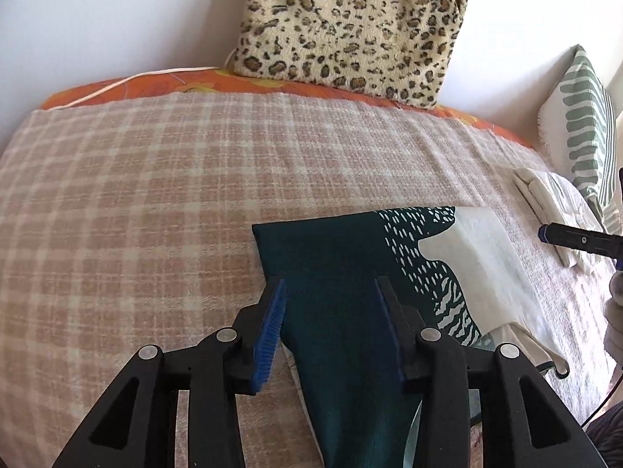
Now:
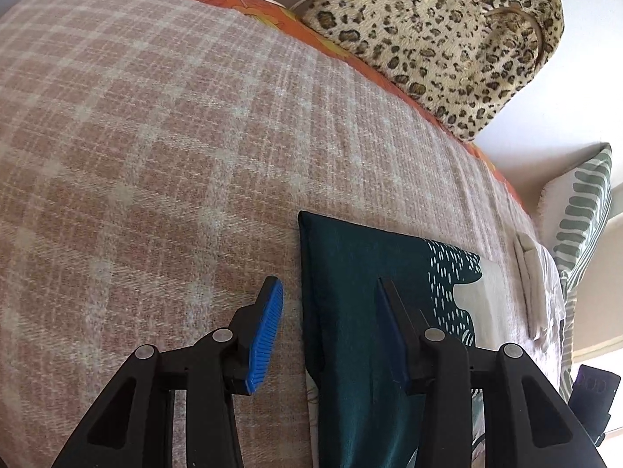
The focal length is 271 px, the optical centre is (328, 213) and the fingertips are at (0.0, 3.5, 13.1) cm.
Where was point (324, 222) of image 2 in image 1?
[270, 228]
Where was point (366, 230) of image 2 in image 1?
[314, 221]
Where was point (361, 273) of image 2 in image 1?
[312, 256]
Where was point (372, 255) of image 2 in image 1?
[322, 240]
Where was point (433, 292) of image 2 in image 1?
[396, 253]
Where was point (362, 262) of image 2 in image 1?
[311, 247]
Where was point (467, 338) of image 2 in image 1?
[448, 286]
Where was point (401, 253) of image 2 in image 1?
[353, 230]
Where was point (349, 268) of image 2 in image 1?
[299, 255]
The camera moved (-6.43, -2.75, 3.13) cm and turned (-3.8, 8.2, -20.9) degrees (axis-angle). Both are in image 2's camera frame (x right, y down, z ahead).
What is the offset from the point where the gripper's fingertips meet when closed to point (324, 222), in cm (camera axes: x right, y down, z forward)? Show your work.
Match in image 1: (270, 228)
Lens distortion: small
With the camera's turn undone = (270, 228) rotated by (3.8, -8.2, 20.9) degrees = (230, 181)
Parallax in x = 230 - 324 = -94 px
Pixels from centre = 230 - 328 = -98 px
Depth = (focal length · move right - pixels from centre · move ahead) / parallax = (271 · (-6.43) - (-98) · 3.13) / (-94) = (-1742.53 - (-306.74)) / (-94) = -1435.79 / (-94) = 15.3 cm
Right of the camera = (x - centre x) · depth / focal length = (324 - 328) · 15.3 / 271 = -0.2 cm
Down from the camera = (y - centre y) · depth / focal length = (222 - 213) · 15.3 / 271 = 0.5 cm
From the fingertips = (right, down, depth) - fingertips = (-0.2, 0.5, 15.3) - (0.0, 3.5, 13.1) = (-0.2, -3.0, 2.2) cm
Would closing now pinch that exact spot? no
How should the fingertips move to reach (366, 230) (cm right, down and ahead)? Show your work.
Match in image 1: (314, 221)
Lens distortion: small
With the camera's turn undone = (314, 221) rotated by (3.8, -8.2, 20.9) degrees = (277, 191)
Parallax in x = 277 - 366 = -89 px
Pixels from centre = 277 - 328 = -51 px
Depth = (focal length · move right - pixels from centre · move ahead) / parallax = (271 · (-6.43) - (-51) · 3.13) / (-89) = (-1742.53 - (-159.63)) / (-89) = -1582.9 / (-89) = 17.8 cm
Right of the camera = (x - centre x) · depth / focal length = (366 - 328) · 17.8 / 271 = 2.5 cm
Down from the camera = (y - centre y) · depth / focal length = (230 - 213) · 17.8 / 271 = 1.1 cm
From the fingertips = (right, down, depth) - fingertips = (2.5, 1.1, 17.8) - (0.0, 3.5, 13.1) = (2.5, -2.4, 4.7) cm
Would closing now pinch that exact spot? no
